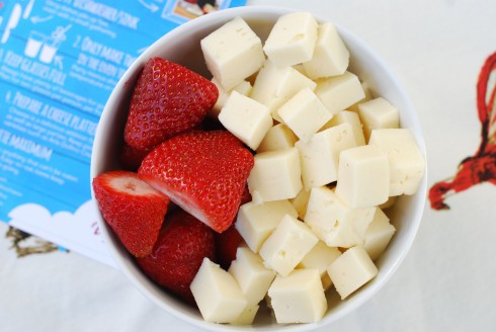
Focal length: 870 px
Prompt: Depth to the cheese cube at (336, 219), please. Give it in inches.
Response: 11.8 inches

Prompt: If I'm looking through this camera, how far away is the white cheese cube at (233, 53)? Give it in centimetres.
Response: 30.7 centimetres

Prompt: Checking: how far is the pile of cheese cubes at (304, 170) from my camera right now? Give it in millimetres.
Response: 310 millimetres

